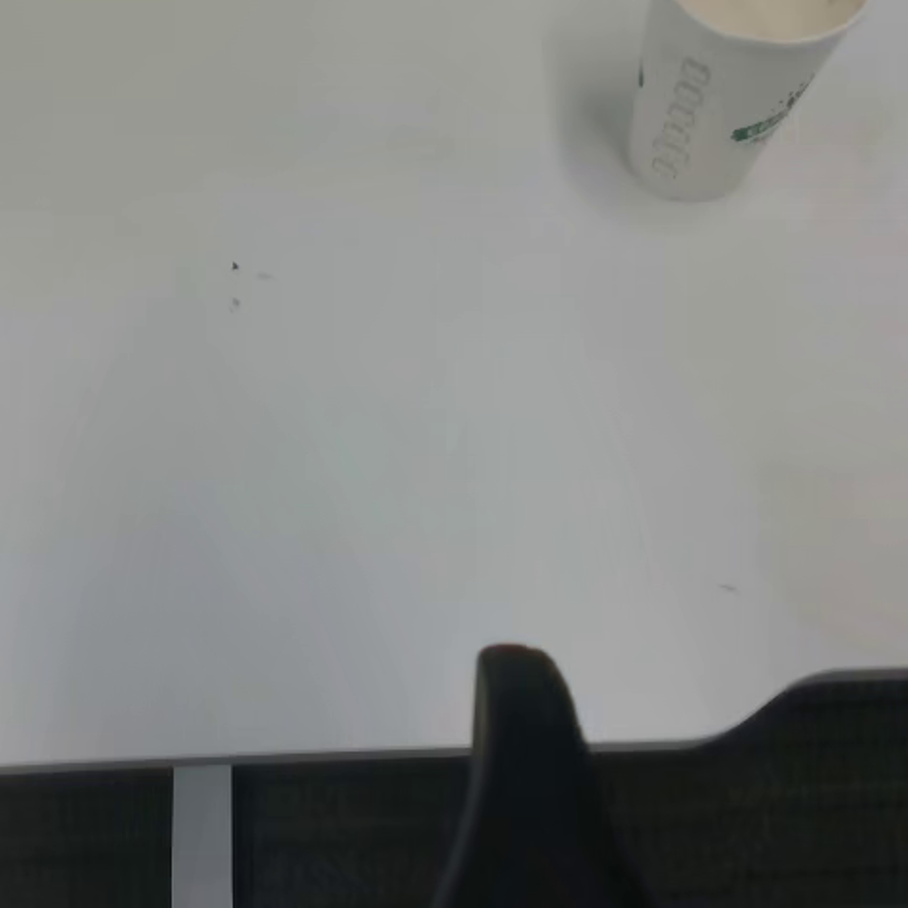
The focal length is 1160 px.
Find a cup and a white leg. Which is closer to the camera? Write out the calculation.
Cup: at (723, 77), depth ≈ 48.3 cm
White leg: at (203, 840), depth ≈ 128.8 cm
Compare the depths: 48.3 < 128.8
Closer to the camera: cup
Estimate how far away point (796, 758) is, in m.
1.31
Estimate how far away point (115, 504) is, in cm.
52.0
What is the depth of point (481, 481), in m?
0.52
